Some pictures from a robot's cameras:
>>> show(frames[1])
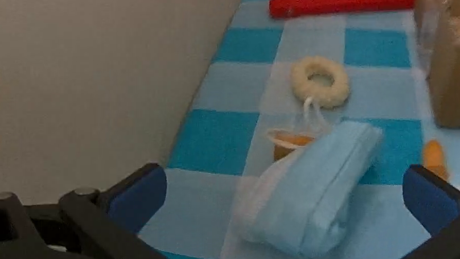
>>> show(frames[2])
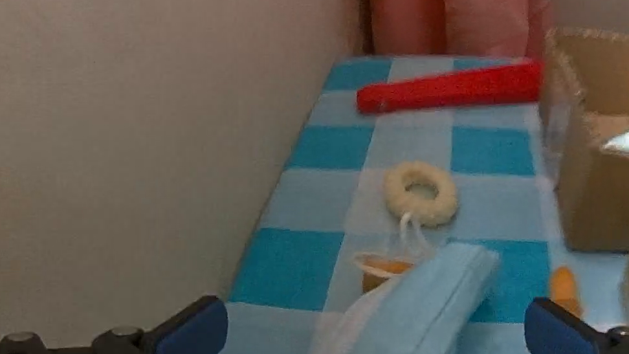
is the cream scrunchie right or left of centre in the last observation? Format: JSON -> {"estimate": "right"}
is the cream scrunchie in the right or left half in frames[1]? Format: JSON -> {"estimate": "right"}
